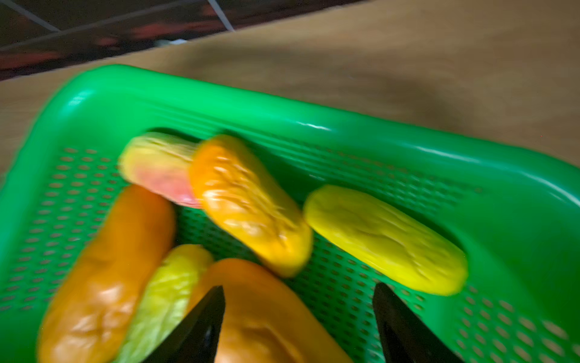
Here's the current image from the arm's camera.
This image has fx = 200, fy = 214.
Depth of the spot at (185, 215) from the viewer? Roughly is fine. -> approximately 0.22 m
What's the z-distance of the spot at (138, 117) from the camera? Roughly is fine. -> approximately 0.18 m
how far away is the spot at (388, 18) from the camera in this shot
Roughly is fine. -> approximately 0.21 m
